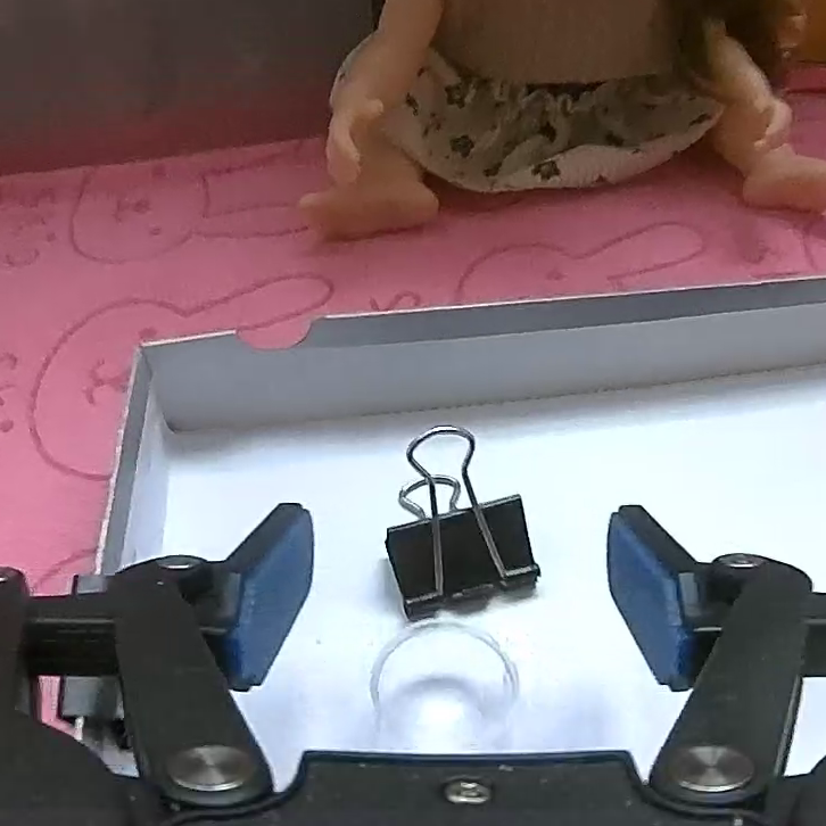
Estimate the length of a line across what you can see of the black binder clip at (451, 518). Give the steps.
Physical size ≈ 3.3 cm
Opposite edges: (387, 535), (521, 500)
Apparent size = √((521 − 387)² + (535 − 500)²) = 138 px
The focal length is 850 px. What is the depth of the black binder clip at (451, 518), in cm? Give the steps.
Depth = focal length × physical size / apparent size = 850 × 3.3 / 138 = 20.3 cm
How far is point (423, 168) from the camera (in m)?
0.33
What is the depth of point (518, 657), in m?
0.18
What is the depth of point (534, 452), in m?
0.23
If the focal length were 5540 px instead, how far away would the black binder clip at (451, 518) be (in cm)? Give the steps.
Depth = focal length × physical size / apparent size = 5540 × 3.3 / 138 = 132.5 cm
